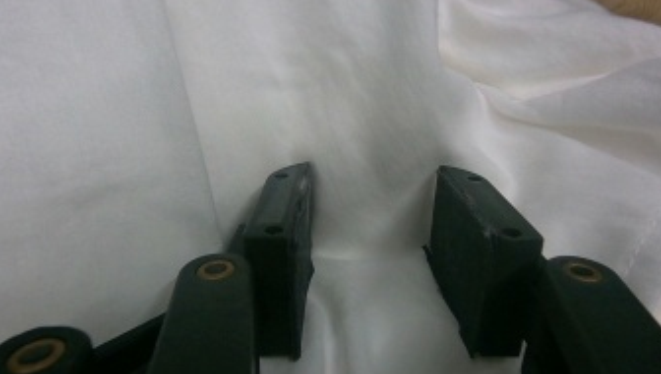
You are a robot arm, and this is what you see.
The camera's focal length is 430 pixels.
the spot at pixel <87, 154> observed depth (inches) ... 4.4
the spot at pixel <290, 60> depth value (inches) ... 4.9
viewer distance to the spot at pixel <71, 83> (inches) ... 4.4
